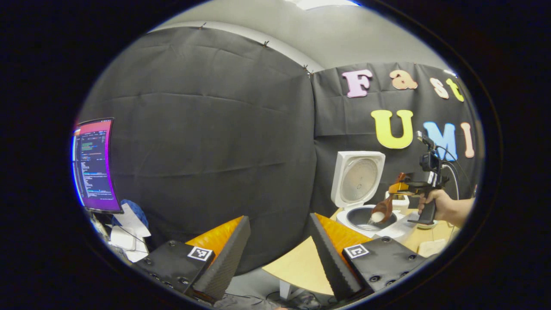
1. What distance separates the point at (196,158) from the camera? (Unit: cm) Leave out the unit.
54.6
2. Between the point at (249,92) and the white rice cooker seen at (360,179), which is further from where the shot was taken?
point at (249,92)
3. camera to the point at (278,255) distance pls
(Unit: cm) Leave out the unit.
90.1
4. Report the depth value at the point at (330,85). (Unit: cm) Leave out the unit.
113.1
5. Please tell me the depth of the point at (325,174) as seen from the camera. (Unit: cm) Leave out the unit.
111.2
